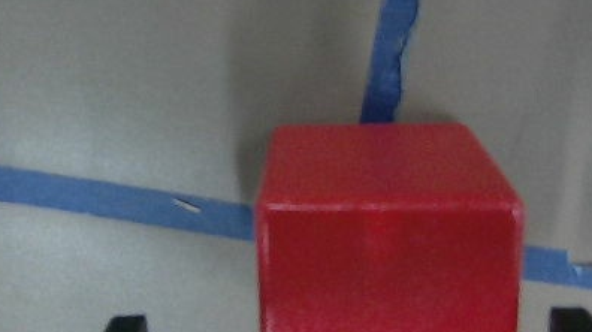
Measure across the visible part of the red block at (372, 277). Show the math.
Real size ≈ 4.7 cm
Opposite edges: (260, 277), (519, 277)
Size in pixels = 519 − 260 = 259 px
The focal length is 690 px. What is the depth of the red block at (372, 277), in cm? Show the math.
Depth = focal length × real size ÷ size in pixels = 690 × 4.7 ÷ 259 = 12.5 cm
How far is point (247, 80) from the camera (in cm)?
16.9
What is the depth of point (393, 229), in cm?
12.3
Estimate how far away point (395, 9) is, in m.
0.16
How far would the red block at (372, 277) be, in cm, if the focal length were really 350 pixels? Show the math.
Depth = focal length × real size ÷ size in pixels = 350 × 4.7 ÷ 259 = 6.4 cm
